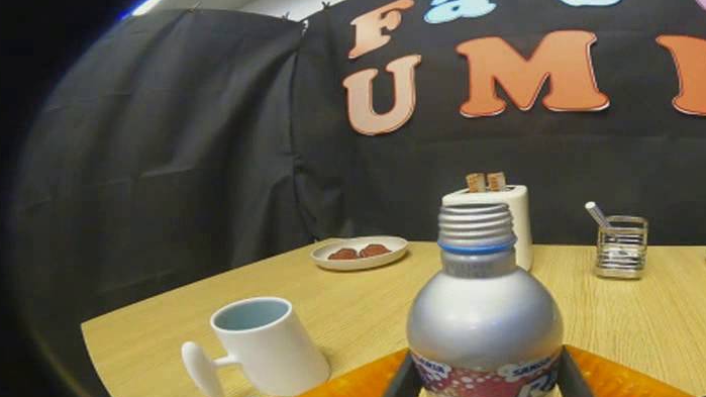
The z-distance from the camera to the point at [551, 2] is 586 mm.
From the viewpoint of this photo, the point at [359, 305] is 472 mm away.
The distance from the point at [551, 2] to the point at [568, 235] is 703 mm.
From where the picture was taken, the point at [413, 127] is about 885 mm away.
